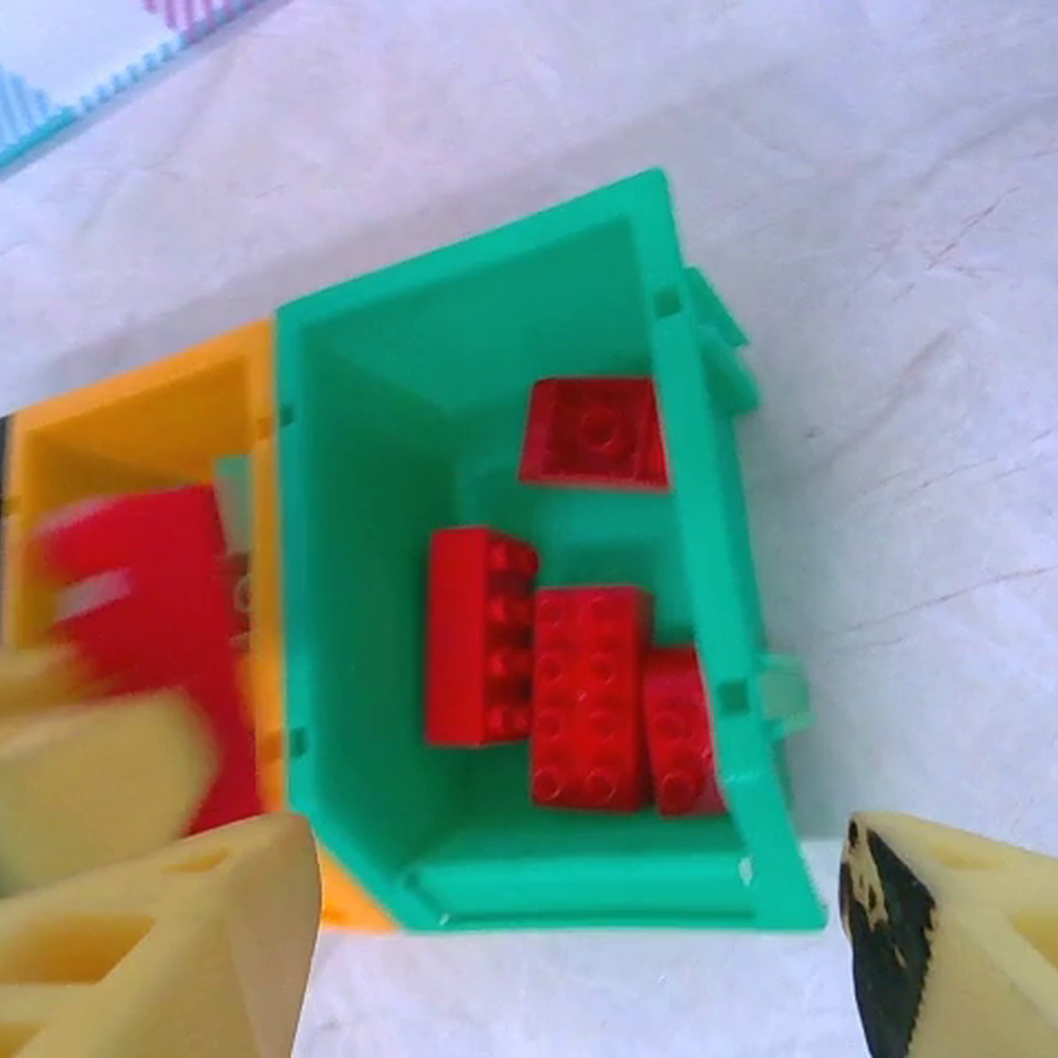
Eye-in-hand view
Query: Where would the orange-yellow container near x=155, y=428 land, top or bottom, once the image is given a quarter-turn counterclockwise?
Result: bottom
Query: If the camera pans steadily, which direction, left or right, makes the orange-yellow container near x=155, y=428 drop out of view soonest?
Result: right
